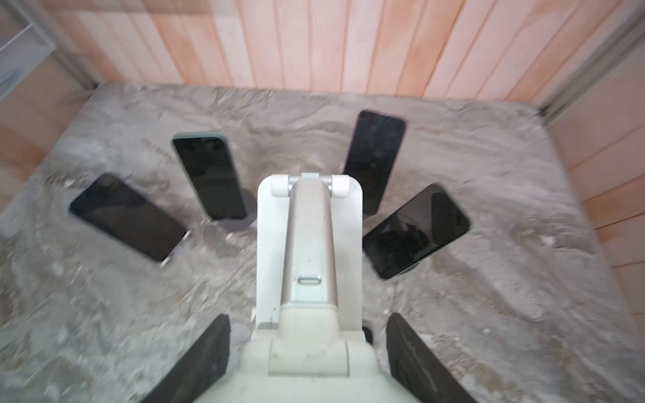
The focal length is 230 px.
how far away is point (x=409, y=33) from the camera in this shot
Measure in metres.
0.453

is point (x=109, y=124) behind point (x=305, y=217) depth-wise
Yes.

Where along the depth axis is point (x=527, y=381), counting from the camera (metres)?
0.303

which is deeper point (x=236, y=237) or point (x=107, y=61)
point (x=107, y=61)

